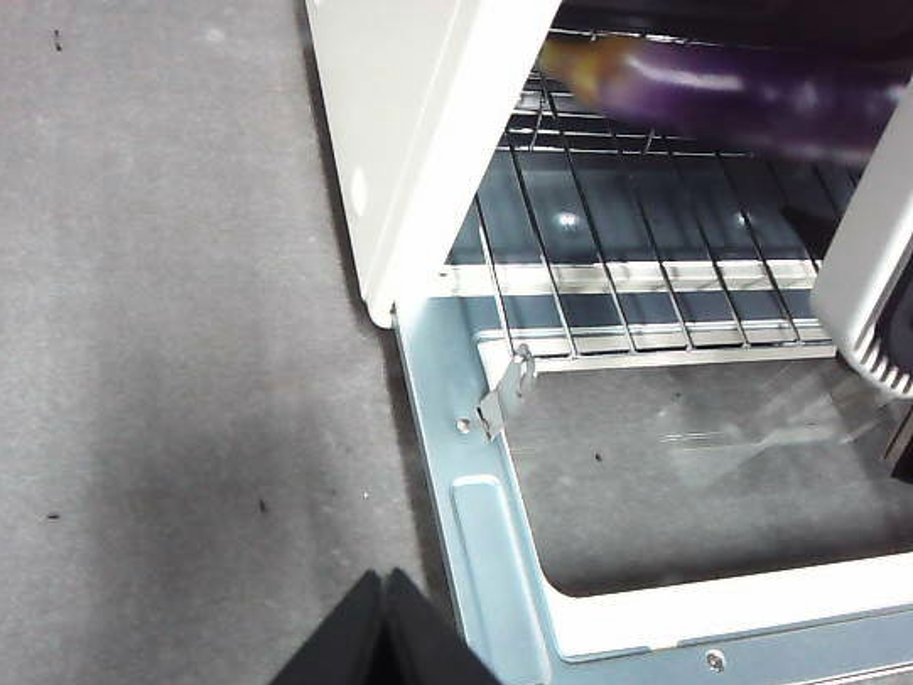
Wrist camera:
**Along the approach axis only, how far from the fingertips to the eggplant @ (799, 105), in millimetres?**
approx. 203 millimetres

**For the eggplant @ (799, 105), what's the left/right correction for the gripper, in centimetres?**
15.3 centimetres right

